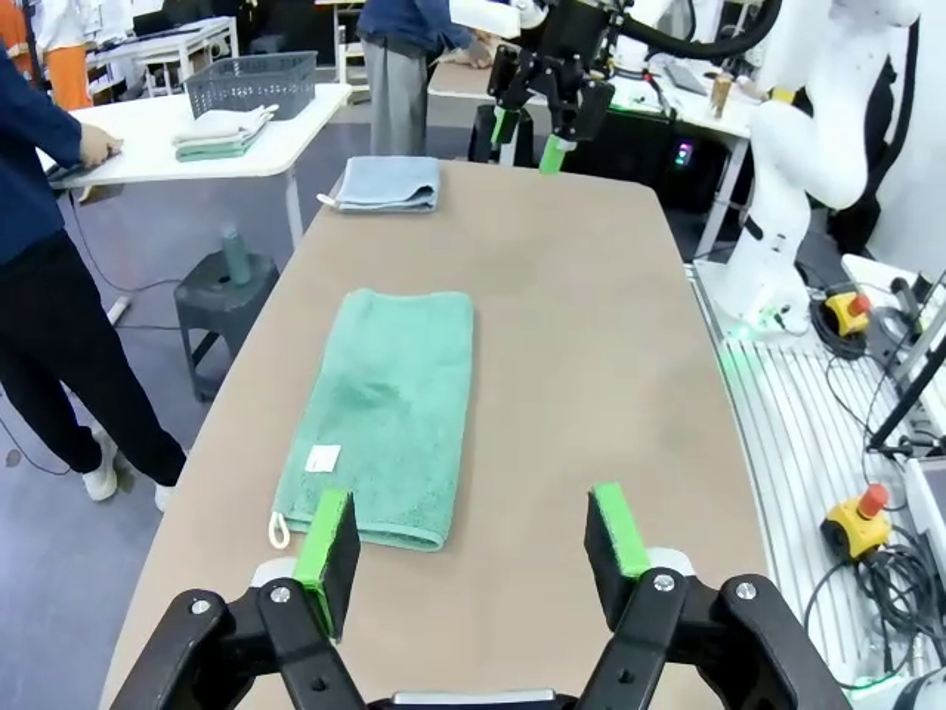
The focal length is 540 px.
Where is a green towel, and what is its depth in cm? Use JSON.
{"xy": [389, 398], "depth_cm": 57.6}
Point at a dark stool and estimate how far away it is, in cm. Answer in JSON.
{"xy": [218, 306], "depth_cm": 136.2}
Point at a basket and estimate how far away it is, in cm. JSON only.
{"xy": [260, 80], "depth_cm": 107.3}
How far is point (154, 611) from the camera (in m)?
0.384
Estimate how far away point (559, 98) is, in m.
0.446
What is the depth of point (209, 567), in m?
0.423
